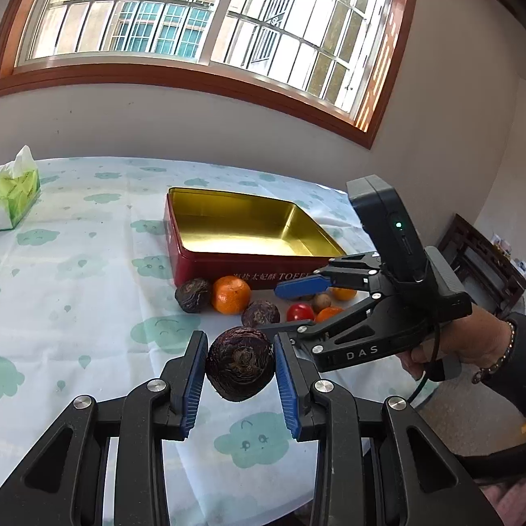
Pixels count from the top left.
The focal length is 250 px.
- Determine the physical width of the small orange at (232, 294).
- approximately 37 millimetres
- Depth estimate for the small orange at (232, 294), please.
- approximately 239 millimetres
